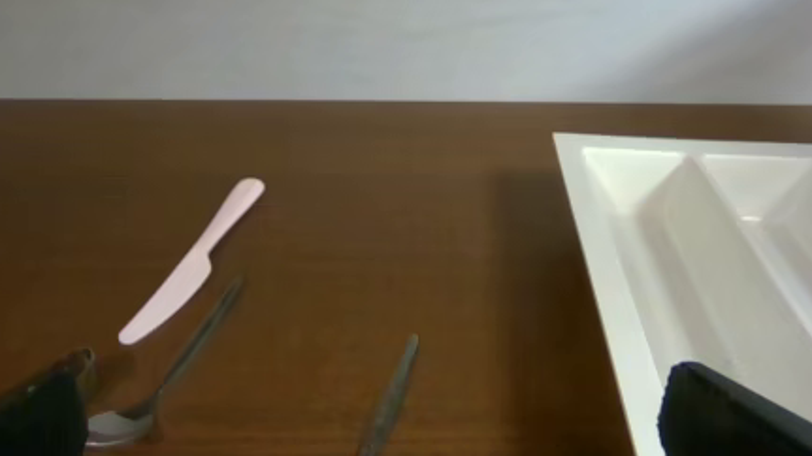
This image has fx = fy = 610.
How far in front of the end effector tip, along its axis, is the spoon at pixel <121, 426>, in cm? -> 13.1 centimetres
you're the gripper. is the utensil handle at pixel <247, 191> less than 51 centimetres from your fingertips? -> yes
By how much should the gripper move forward to bring its tips level with the pink knife, in cm? -> 24.6 centimetres
Left or right of the gripper: the pink knife? -> left
How far should the hand move laterally to line up with the spoon at pixel <121, 426>, in cm? -> left: 11.7 centimetres
